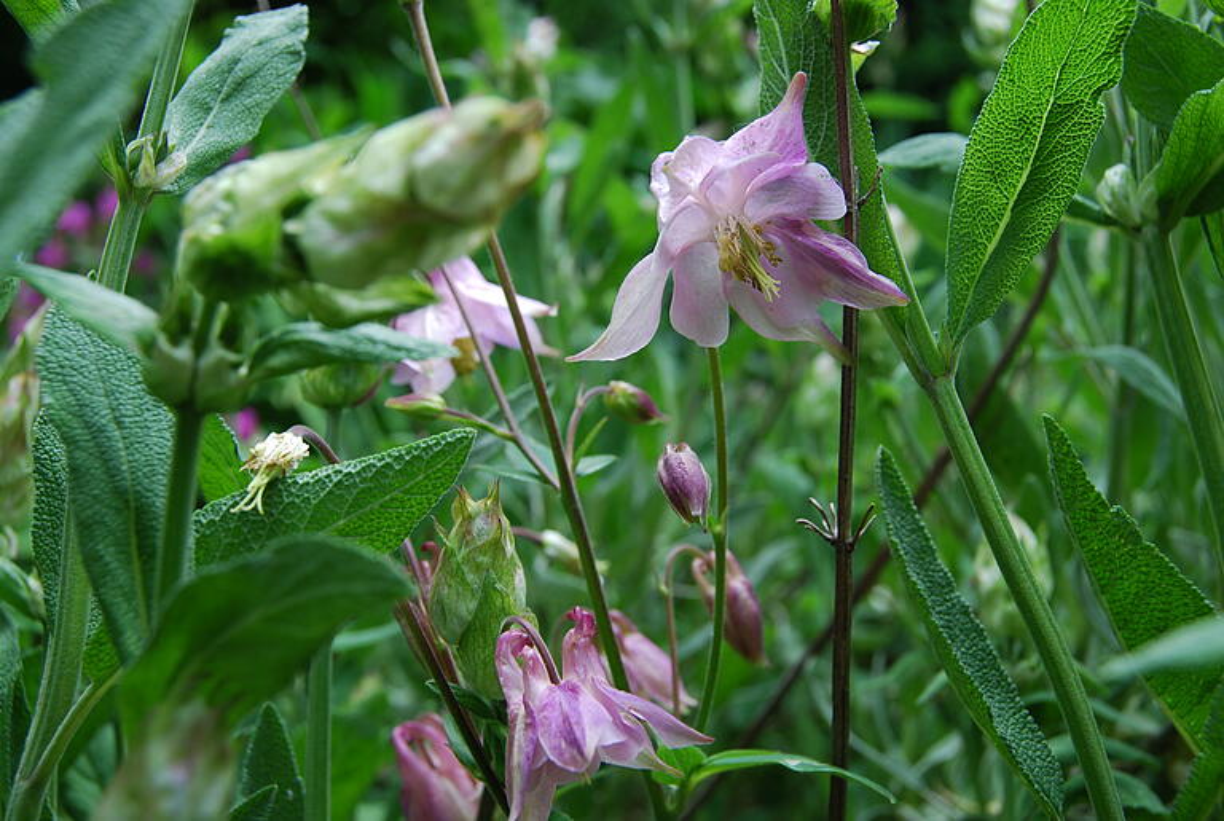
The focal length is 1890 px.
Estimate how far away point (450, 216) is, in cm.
22.1
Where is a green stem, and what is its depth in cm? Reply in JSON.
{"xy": [719, 539], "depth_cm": 32.1}
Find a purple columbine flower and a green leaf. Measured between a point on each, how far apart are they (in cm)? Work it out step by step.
Purple columbine flower: at (745, 241), depth ≈ 31.6 cm
Green leaf: at (110, 467), depth ≈ 26.0 cm
Gap in the image plane ≈ 9.8 cm
Depth gap = 31.6 − 26.0 = 5.6 cm
Straight-line distance = √(gap in the image plane² + depth gap²) = √(9.8² + 5.6²) = 11.3 cm
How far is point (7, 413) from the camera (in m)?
0.35
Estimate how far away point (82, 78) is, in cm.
23.0
